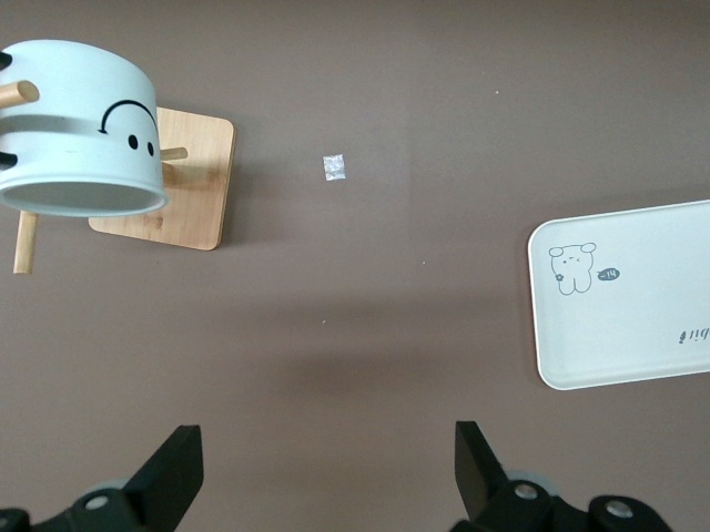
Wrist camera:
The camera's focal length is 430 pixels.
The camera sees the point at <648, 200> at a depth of 21 in.
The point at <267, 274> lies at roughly 21 in from the camera.
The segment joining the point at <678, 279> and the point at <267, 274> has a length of 21 in.
